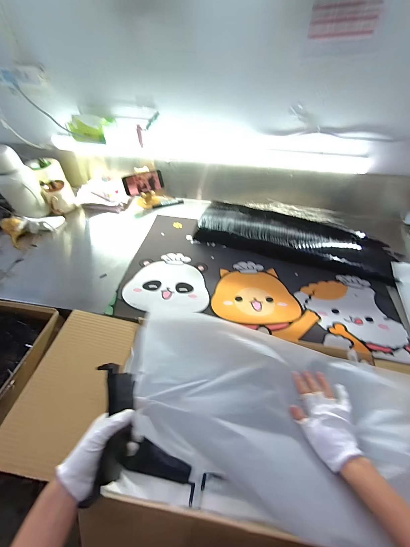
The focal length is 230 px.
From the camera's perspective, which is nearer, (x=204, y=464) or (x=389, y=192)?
(x=204, y=464)

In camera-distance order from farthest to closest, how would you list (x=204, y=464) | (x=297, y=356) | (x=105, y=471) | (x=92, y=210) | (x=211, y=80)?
(x=92, y=210) → (x=211, y=80) → (x=297, y=356) → (x=204, y=464) → (x=105, y=471)

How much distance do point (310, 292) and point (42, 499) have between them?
0.700 metres

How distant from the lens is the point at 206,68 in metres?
0.768

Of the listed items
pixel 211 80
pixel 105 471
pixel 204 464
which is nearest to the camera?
pixel 105 471

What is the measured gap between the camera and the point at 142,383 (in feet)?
1.472

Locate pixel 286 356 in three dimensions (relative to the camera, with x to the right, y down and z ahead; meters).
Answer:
(0.179, 0.183, 0.508)

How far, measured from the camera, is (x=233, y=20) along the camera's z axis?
2.213 feet

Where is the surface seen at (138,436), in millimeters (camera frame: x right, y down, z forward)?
(-113, 276, 391)

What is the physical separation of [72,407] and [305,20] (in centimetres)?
111.8

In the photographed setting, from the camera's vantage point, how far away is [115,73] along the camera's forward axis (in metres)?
0.764

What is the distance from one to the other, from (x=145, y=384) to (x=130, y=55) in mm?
951

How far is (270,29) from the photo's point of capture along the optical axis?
66.5cm

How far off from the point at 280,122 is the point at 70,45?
73.2 centimetres

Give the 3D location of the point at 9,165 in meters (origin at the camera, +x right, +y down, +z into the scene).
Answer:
(-0.664, -0.365, 0.783)

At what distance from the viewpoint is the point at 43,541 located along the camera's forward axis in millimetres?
286

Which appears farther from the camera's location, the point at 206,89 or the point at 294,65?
the point at 206,89

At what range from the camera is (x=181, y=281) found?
0.708 metres

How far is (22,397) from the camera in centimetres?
46.6

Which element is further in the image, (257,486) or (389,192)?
(389,192)

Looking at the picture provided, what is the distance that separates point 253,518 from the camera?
397 mm

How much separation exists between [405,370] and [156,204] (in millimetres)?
969

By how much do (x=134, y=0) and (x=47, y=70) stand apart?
0.388 metres
